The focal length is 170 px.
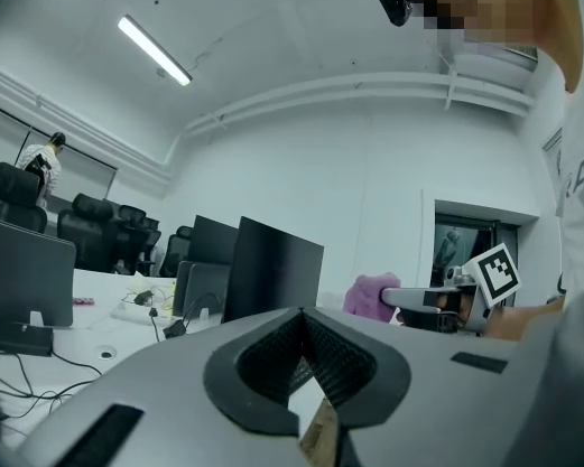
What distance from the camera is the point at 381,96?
1555 mm

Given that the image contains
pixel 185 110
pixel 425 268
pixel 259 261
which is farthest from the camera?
pixel 185 110

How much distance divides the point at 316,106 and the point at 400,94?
1.108 meters

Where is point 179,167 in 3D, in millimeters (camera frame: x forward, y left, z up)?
(3070, 2363, 1353)

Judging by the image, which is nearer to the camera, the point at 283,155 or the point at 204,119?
the point at 283,155

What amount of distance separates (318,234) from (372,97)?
6.056ft

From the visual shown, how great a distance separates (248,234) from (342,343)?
20.00 inches

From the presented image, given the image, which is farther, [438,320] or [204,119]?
[204,119]

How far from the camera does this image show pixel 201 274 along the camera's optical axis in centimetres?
66.8

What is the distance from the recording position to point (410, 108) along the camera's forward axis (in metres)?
1.380

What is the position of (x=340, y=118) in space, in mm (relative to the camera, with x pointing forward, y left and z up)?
(1734, -568, 1391)

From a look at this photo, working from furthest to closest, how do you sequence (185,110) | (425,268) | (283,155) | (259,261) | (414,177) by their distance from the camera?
(185,110)
(283,155)
(414,177)
(425,268)
(259,261)

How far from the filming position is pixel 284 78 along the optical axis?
1878mm

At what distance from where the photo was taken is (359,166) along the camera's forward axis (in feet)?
5.003

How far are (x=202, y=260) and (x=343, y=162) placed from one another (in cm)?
153.1

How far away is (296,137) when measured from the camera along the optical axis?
6.376 feet

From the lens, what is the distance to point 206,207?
7.812 ft

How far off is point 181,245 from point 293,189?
5.458 feet

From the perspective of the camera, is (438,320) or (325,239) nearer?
(438,320)

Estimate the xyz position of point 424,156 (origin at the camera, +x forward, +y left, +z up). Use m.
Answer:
(1.261, -1.263, 0.735)

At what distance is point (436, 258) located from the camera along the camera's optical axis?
50.31 inches

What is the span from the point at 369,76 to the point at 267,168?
1.514 m

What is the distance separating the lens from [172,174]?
2.966 m
